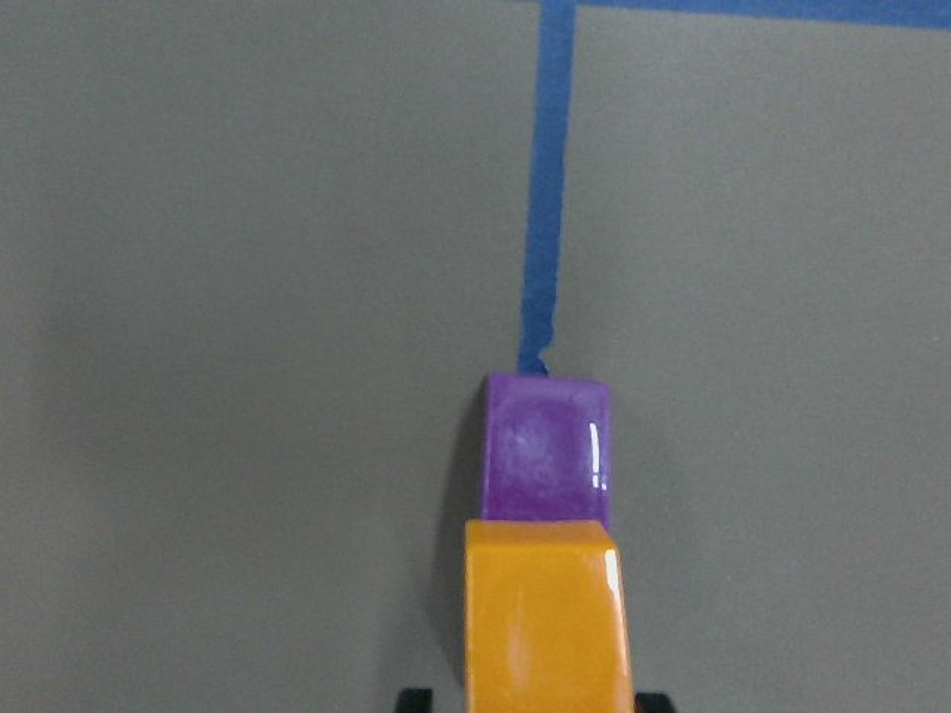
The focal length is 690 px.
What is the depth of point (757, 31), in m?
0.192
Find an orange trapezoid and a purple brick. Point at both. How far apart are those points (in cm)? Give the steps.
Orange trapezoid: at (543, 615), depth ≈ 14.1 cm
Purple brick: at (546, 444), depth ≈ 18.1 cm
Difference in the image plane ≈ 3.0 cm
Depth difference = 18.1 - 14.1 = 4.0 cm
Distance = √(difference in the image plane² + depth difference²) = √(3.0² + 4.0²) = 5.0 cm
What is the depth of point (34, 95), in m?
0.190
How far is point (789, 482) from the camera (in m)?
0.197
